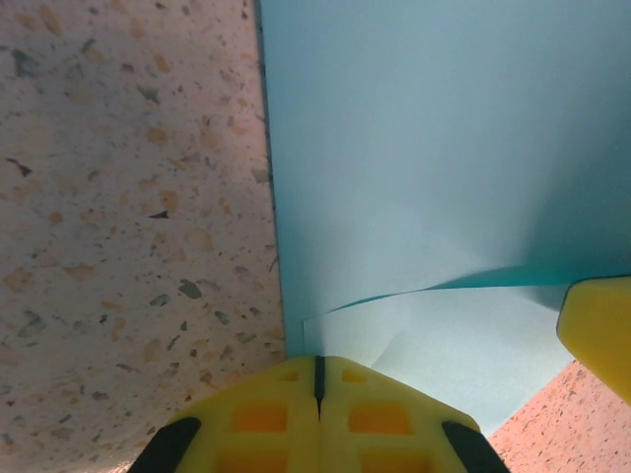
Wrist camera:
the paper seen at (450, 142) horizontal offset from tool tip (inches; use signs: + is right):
1.2
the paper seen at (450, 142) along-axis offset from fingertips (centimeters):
2.2
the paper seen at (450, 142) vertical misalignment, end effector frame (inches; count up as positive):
2.0
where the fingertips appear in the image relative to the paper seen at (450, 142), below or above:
below
